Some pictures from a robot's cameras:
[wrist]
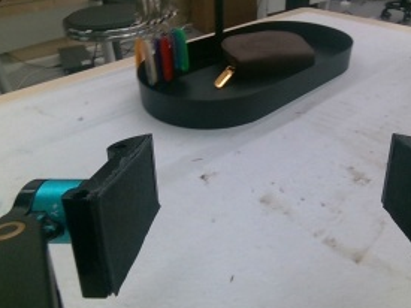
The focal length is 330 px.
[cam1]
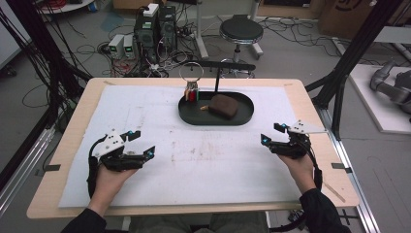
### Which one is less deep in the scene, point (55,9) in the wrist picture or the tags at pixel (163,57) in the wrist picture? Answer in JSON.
{"value": "tags at pixel (163,57) in the wrist picture"}

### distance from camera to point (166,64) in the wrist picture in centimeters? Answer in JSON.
{"value_cm": 36.1}

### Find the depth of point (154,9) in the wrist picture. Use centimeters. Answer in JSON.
{"value_cm": 33.1}

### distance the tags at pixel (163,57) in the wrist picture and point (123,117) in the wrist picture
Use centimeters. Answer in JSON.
{"value_cm": 8.0}

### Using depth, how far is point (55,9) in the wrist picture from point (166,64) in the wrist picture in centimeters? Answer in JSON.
{"value_cm": 158.6}

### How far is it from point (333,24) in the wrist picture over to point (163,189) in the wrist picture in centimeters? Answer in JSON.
{"value_cm": 49.1}

